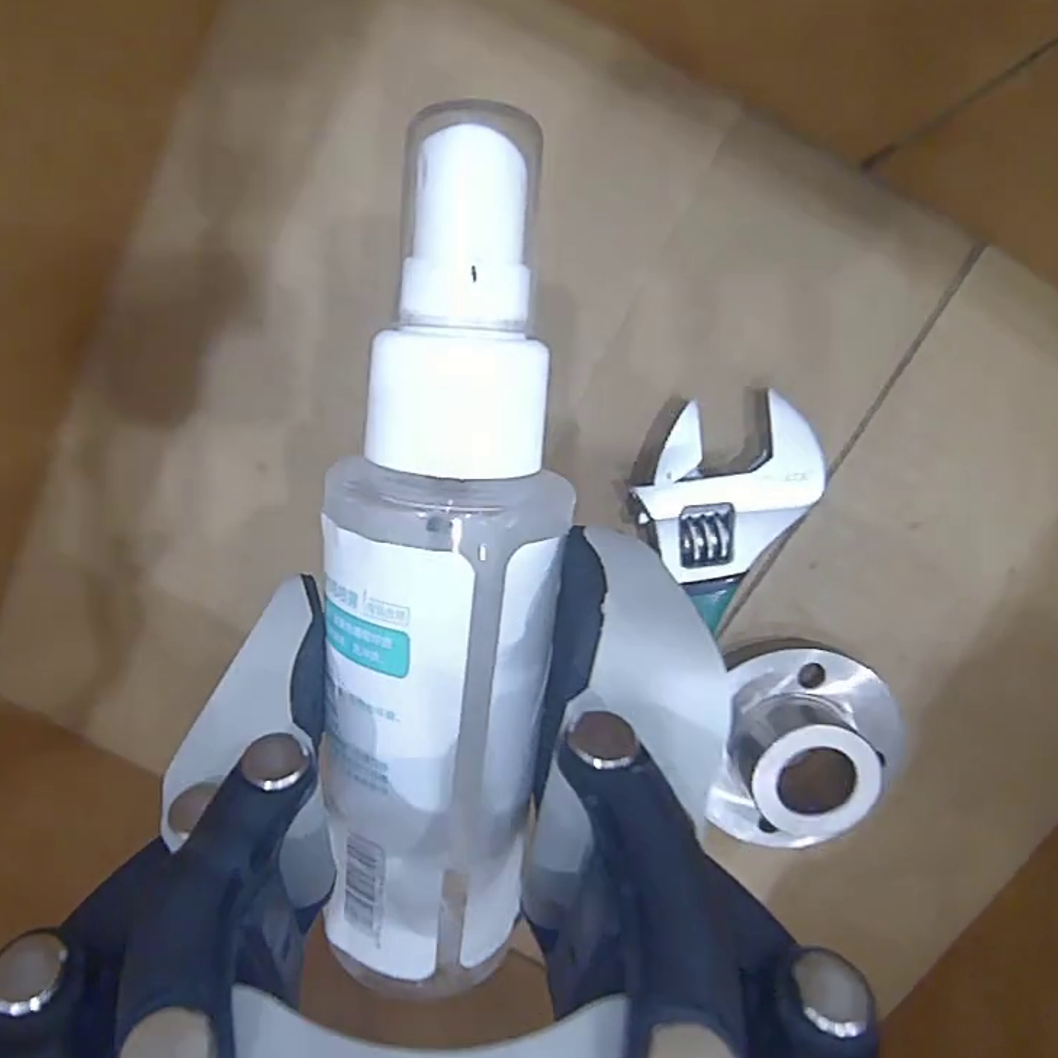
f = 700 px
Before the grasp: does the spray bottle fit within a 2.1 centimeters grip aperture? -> no
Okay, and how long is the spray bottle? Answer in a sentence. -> A ruler laid along the spray bottle would read about 14.3 centimeters.
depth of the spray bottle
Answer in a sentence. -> By my estimate, the spray bottle is 9.6 centimeters from the camera.
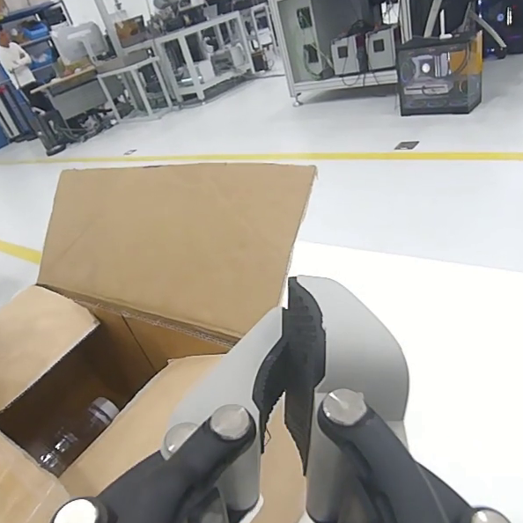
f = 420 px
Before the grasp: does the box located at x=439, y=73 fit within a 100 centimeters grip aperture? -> yes
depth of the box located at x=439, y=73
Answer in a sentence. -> By my estimate, the box located at x=439, y=73 is 228.1 centimeters from the camera.
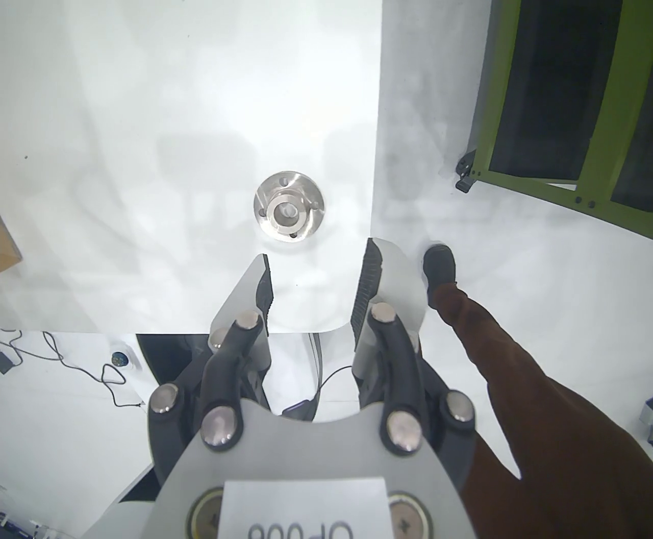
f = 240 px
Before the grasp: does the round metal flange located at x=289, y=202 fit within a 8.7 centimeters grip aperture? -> yes
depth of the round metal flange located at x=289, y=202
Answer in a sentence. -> By my estimate, the round metal flange located at x=289, y=202 is 17.6 centimeters from the camera.
